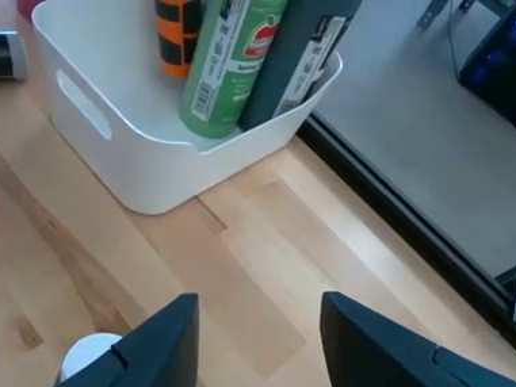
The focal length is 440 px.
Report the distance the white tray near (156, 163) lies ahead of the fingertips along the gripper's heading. roughly 15.9 cm
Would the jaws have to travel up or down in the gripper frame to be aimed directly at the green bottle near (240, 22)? up
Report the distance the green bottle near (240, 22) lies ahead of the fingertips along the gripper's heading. roughly 21.5 cm
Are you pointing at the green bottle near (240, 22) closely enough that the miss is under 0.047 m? no
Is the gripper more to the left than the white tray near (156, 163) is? no
